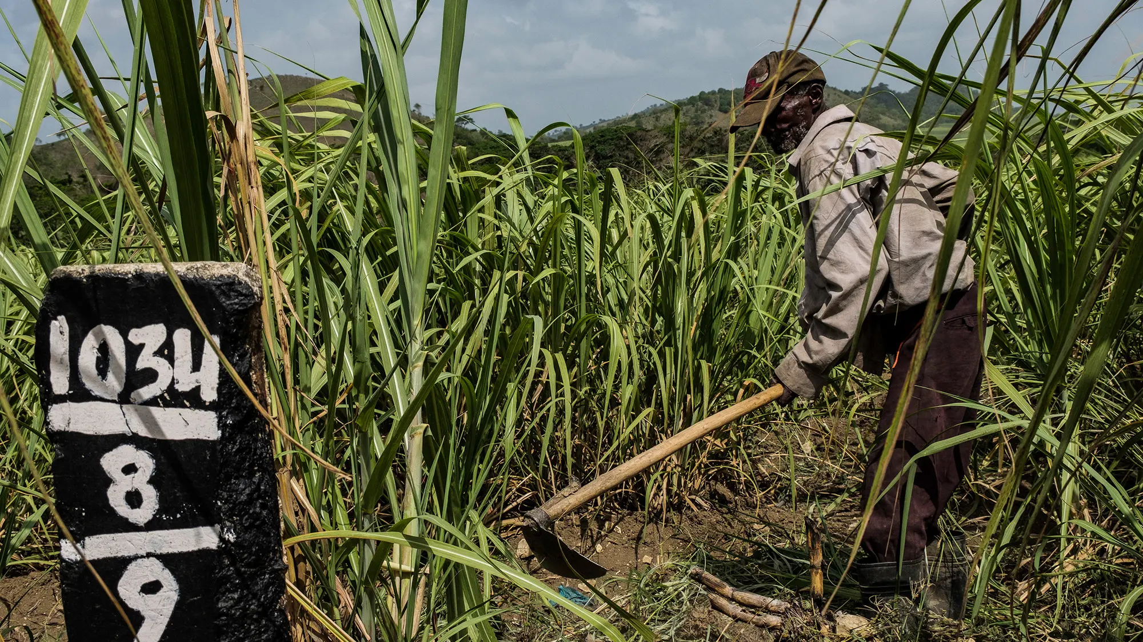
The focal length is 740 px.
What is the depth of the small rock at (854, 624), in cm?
187.6
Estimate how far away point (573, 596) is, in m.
1.894
